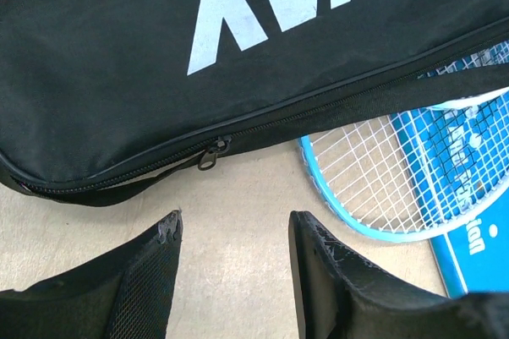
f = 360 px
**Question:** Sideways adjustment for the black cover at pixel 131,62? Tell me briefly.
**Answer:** Estimate: 5.3 cm left.

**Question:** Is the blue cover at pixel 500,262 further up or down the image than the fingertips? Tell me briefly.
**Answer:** The blue cover at pixel 500,262 is further down in the image.

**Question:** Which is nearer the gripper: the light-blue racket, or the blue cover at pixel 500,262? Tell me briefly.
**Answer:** The light-blue racket is the closer one.

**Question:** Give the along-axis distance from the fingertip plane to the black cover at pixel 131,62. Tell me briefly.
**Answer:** 6.6 cm along the approach axis.

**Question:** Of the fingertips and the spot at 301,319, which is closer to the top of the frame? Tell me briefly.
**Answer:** The fingertips are nearer the top of the frame than the spot at 301,319.

